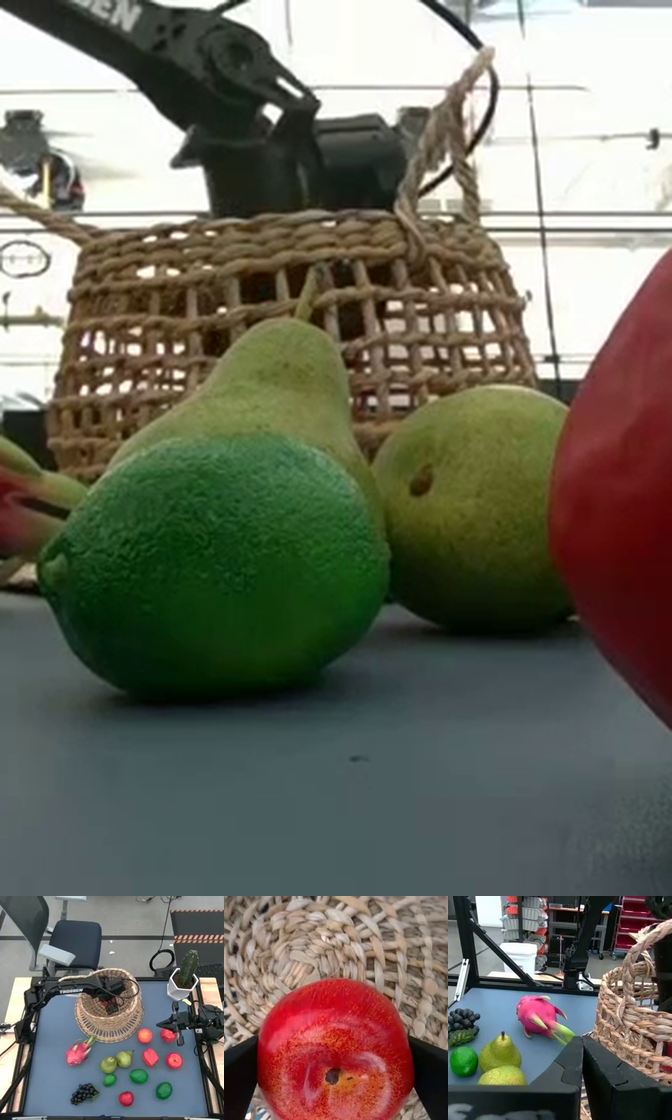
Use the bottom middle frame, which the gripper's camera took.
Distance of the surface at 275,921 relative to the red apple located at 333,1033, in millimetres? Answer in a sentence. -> They're about 131 millimeters apart.
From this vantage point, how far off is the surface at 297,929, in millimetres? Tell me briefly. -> About 164 millimeters.
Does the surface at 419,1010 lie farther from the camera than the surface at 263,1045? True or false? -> true
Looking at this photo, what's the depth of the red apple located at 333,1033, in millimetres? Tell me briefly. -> 77 millimeters, roughly.
